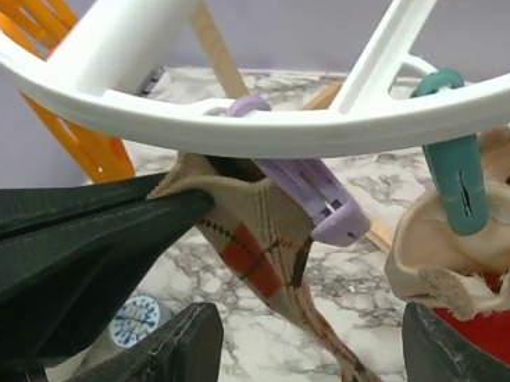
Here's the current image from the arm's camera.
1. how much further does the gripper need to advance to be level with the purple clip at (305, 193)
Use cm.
It's 3.9 cm.
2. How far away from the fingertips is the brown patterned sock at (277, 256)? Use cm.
About 5.7 cm.
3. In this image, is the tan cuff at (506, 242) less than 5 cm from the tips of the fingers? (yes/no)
No
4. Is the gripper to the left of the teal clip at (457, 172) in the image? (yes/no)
Yes
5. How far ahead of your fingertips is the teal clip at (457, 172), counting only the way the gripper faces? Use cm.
The teal clip at (457, 172) is 4.4 cm ahead.
